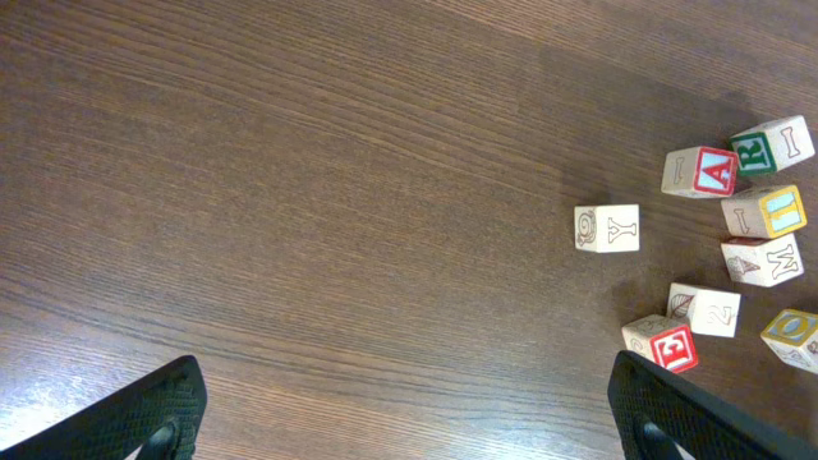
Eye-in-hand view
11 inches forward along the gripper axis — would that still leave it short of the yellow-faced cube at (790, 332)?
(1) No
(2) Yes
(1) No
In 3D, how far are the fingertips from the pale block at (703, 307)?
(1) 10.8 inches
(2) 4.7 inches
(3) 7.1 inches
(1) 10.8 inches
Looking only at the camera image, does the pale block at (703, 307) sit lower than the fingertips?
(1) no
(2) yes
(1) no
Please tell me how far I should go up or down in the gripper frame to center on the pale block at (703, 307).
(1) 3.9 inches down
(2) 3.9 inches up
(1) 3.9 inches down
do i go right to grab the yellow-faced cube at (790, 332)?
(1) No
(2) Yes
(2) Yes
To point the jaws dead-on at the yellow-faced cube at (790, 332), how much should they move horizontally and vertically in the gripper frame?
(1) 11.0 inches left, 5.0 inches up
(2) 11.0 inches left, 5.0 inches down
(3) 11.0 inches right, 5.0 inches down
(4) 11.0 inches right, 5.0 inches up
(3) 11.0 inches right, 5.0 inches down
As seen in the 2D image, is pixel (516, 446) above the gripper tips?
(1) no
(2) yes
(1) no
